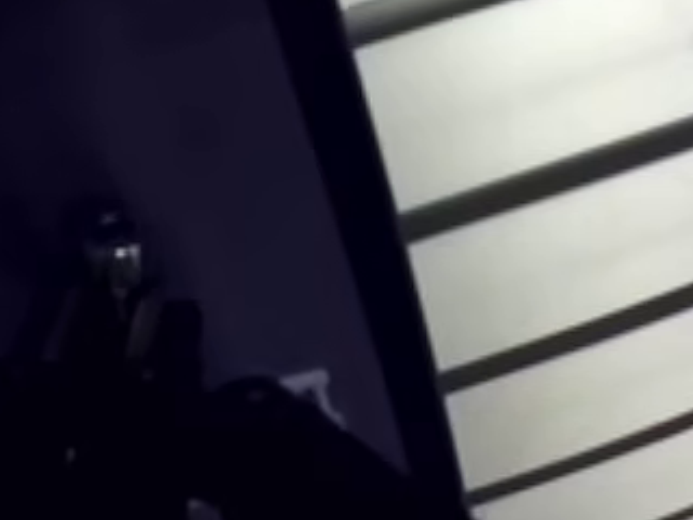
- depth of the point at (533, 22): 7 in.
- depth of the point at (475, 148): 7 in.
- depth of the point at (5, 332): 7 in.
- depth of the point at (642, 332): 9 in.
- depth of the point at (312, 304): 8 in.
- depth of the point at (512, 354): 9 in.
